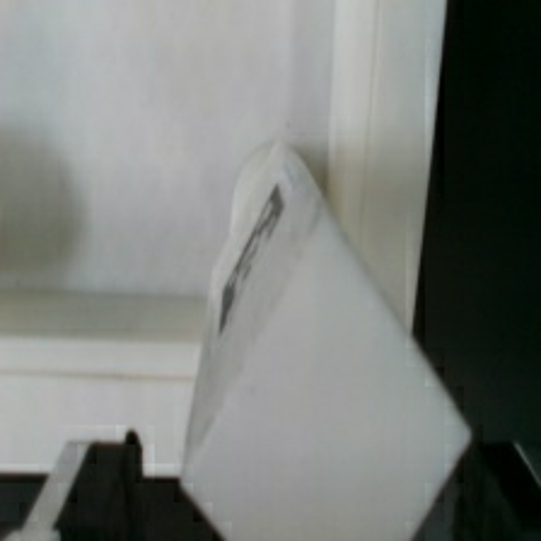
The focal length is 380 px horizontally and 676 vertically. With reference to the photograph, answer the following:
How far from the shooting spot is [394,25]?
0.113 metres

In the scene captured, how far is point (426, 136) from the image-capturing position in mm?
119

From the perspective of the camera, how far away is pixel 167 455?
0.126 metres

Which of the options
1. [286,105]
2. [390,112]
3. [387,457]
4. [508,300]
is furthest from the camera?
[508,300]

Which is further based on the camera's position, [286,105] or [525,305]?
[525,305]

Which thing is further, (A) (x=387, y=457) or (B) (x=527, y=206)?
(B) (x=527, y=206)

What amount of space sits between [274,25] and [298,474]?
0.321ft

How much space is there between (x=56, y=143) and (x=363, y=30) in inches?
4.10

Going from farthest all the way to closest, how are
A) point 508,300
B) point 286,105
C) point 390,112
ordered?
point 508,300 > point 286,105 > point 390,112

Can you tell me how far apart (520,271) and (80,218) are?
6.83 inches

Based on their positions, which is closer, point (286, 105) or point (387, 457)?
point (387, 457)

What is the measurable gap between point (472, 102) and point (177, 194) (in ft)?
0.369

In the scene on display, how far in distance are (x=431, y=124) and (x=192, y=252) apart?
0.085 m

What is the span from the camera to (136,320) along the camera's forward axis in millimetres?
130

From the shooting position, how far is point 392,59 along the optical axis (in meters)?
0.114

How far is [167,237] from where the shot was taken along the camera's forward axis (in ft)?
0.461

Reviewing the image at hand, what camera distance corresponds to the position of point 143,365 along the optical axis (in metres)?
0.121

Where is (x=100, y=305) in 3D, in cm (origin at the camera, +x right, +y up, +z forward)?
(-6.2, -0.8, 13.6)

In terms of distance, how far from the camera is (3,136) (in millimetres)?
130

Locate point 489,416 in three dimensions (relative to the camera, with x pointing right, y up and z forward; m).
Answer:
(0.095, -0.038, 0.170)

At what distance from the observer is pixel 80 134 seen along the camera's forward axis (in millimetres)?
132

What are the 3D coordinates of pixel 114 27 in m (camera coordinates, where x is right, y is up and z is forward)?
(-0.053, 0.045, 0.128)

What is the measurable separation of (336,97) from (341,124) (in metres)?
0.010
